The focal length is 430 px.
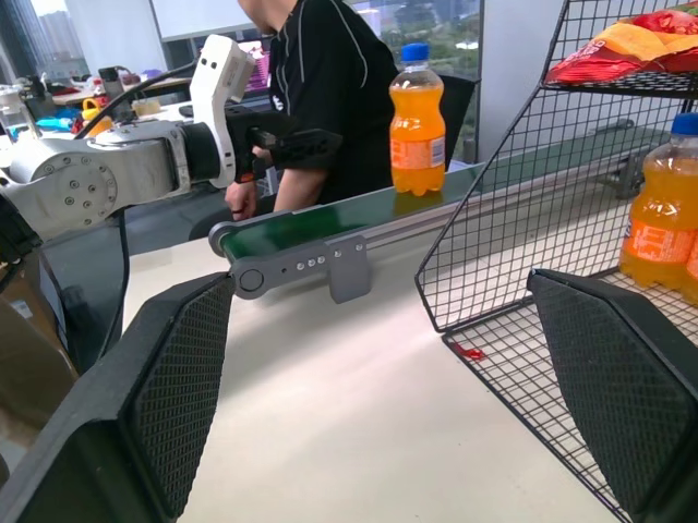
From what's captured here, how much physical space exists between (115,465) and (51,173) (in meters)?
0.288

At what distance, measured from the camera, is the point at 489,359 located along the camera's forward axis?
36.2cm

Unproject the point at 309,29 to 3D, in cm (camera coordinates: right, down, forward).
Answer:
(-6.7, -45.3, 83.8)

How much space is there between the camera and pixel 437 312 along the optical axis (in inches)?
16.63

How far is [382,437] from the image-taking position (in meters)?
0.305

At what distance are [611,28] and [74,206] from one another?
15.09 inches

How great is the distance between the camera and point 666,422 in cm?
6.0

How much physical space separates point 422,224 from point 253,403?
256 millimetres

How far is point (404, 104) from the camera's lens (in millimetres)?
479

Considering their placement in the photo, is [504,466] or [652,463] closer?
[652,463]

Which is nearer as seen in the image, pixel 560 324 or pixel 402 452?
pixel 560 324

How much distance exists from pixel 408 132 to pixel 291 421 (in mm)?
330

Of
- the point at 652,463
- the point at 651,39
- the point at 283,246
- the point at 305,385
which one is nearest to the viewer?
the point at 652,463

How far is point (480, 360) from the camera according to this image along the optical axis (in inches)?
14.25

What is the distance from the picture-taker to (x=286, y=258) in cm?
40.6

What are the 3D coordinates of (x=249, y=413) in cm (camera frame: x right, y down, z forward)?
(-7.4, 12.0, 33.6)

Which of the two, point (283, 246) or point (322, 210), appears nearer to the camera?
point (283, 246)

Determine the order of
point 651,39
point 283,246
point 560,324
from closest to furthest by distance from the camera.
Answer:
point 560,324 < point 651,39 < point 283,246

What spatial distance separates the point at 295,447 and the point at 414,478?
8.6 centimetres

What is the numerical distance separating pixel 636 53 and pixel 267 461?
0.353m

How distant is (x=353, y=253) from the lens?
0.440 meters

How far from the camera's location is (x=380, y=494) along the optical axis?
0.268 m

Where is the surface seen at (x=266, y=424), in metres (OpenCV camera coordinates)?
(-0.058, 0.124, 0.325)
